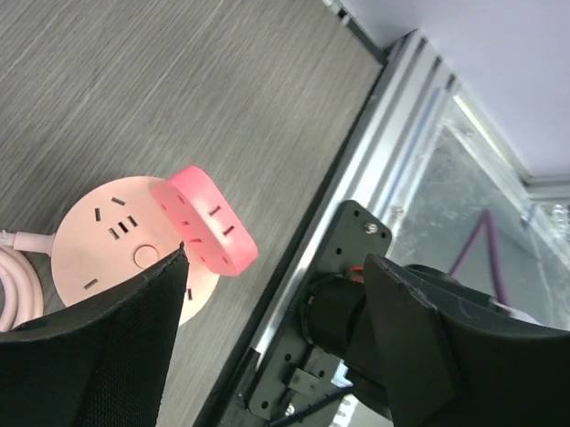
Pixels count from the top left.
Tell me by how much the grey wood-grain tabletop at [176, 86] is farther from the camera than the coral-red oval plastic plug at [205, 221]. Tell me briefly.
I'd say 8.0 cm.

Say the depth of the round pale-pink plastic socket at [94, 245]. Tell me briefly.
That's 20.7 cm.

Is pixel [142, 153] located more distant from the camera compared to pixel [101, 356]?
yes

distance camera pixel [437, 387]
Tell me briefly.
About 8.2 cm from the camera.

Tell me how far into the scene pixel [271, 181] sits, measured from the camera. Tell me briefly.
The depth is 30.0 cm.

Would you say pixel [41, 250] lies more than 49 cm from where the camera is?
no

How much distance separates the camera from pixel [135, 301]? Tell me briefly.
Roughly 9.4 cm.

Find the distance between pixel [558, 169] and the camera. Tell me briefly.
Roughly 47.1 cm from the viewpoint.

